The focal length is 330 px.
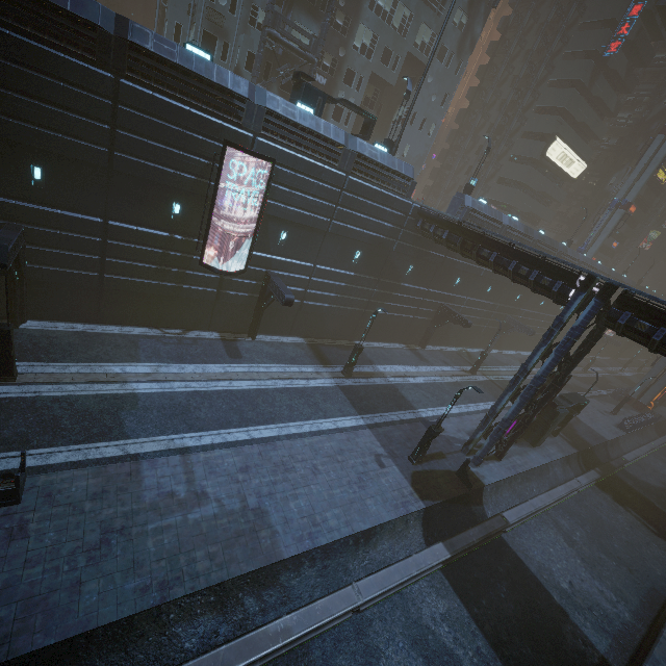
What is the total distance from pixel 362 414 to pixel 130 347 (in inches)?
534

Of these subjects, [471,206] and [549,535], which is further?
[471,206]

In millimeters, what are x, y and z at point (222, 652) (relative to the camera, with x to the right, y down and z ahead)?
(-3029, 8746, 9102)

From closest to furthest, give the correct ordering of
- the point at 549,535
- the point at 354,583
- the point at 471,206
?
the point at 354,583 → the point at 549,535 → the point at 471,206

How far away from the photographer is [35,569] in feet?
29.2

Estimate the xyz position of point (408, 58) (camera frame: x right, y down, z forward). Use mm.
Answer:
(7590, -27585, 33500)

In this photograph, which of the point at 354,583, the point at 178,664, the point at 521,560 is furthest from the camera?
the point at 521,560

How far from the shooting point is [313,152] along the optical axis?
19359mm

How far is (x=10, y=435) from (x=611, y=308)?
2453cm

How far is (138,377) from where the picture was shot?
53.2 ft

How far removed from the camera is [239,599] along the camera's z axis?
1052cm

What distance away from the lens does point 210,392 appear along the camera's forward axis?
1711 centimetres

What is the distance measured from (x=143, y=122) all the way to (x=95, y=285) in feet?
27.4

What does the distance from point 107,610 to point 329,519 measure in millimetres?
7377

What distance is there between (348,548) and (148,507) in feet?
24.7

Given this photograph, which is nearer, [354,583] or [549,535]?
[354,583]

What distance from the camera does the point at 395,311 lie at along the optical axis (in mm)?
29438

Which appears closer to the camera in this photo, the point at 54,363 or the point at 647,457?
the point at 54,363

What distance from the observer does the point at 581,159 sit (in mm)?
46906

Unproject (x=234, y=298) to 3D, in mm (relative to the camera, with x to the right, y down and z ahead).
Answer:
(-6331, -2244, 21438)

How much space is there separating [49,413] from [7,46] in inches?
530

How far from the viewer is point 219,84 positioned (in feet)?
51.2

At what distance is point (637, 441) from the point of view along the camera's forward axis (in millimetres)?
35094
